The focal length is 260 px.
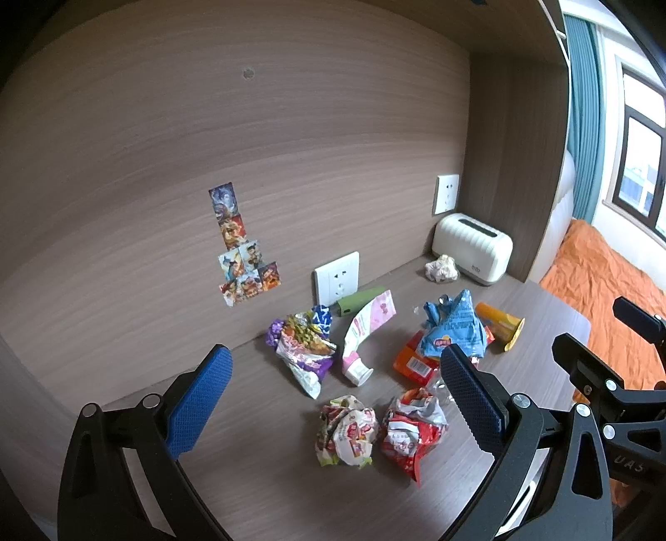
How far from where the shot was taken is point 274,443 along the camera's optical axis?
256 mm

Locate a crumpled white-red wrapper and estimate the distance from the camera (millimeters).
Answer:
(348, 433), 221 millimeters

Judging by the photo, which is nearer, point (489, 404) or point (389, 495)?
point (489, 404)

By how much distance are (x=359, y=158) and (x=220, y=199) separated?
7.81 inches

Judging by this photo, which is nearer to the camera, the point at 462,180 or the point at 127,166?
the point at 127,166

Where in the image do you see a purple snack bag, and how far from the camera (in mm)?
[302,346], 318 mm

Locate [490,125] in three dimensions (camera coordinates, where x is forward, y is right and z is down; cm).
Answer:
(39.0, 33.3, -32.6)

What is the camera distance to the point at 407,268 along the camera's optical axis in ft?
1.73

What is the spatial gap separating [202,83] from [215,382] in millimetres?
266

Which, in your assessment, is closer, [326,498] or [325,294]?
[326,498]

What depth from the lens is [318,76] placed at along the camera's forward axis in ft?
0.77

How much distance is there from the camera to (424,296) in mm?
456

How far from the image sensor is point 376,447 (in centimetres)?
24.8

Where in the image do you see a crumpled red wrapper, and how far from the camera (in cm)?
(410, 433), 21.1 cm

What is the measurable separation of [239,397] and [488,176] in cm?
62.7

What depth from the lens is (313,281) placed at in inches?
15.92

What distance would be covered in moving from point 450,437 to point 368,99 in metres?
0.45

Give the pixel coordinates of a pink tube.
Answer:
(366, 333)

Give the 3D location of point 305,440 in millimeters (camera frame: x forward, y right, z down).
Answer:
(260, -32, 191)

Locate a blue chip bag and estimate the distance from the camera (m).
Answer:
(454, 329), 0.268 m

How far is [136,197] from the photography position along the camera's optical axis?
0.638ft

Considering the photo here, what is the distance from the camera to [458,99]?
37.7 cm
